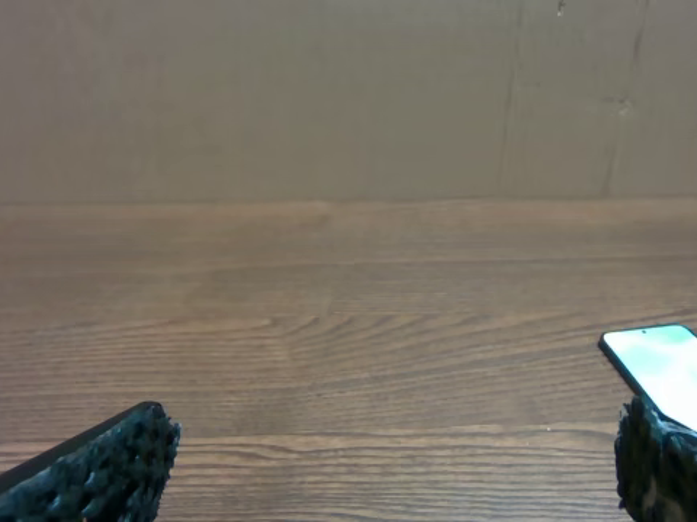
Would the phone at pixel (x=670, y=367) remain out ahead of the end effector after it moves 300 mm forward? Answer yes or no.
No
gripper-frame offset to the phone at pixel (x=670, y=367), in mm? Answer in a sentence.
In the end effector's own frame, reaching the phone at pixel (x=670, y=367) takes a move of 193 mm right, 144 mm down and 199 mm forward.
